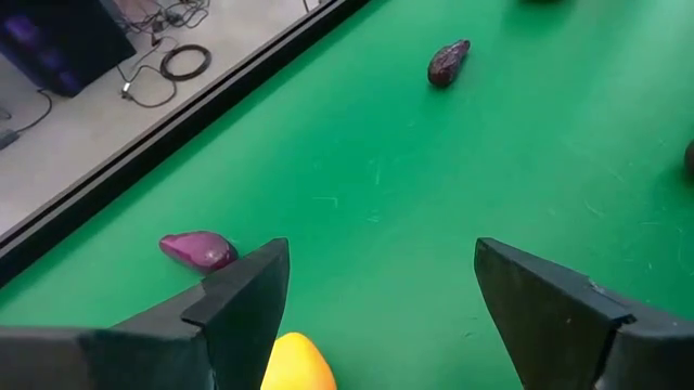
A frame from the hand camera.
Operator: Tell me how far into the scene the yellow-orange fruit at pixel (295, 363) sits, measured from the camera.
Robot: That's 151 mm.
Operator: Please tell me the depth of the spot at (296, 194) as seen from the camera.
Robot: 247 mm from the camera.
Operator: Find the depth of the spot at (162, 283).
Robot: Roughly 223 mm from the viewpoint.
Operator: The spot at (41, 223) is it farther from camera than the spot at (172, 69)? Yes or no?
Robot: No.
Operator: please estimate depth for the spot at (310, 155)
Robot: Roughly 265 mm.
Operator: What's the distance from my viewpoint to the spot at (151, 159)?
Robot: About 276 mm from the camera.
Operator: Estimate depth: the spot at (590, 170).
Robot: The spot at (590, 170) sits about 224 mm away.
